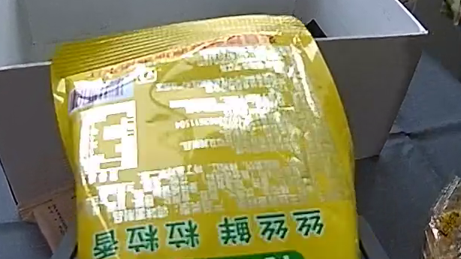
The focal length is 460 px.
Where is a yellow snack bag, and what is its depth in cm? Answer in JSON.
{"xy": [206, 139], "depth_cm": 10.3}
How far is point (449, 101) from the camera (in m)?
0.43
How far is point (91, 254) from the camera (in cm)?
8.9
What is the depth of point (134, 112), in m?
0.11
